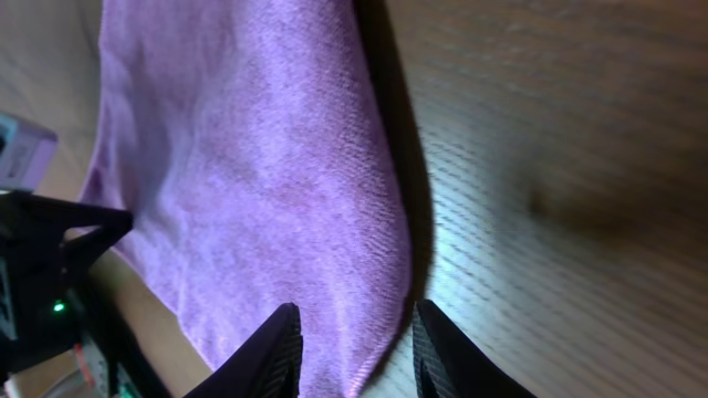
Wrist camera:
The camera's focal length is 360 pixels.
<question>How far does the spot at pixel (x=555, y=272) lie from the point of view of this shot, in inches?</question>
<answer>4.4</answer>
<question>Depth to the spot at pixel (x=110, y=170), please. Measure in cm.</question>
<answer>30.4</answer>
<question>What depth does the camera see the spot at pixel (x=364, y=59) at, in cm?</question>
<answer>13.4</answer>
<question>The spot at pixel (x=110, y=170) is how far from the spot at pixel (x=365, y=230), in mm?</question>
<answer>269</answer>
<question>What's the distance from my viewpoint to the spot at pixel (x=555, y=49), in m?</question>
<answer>0.099</answer>
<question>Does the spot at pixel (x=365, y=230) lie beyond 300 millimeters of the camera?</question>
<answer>no</answer>
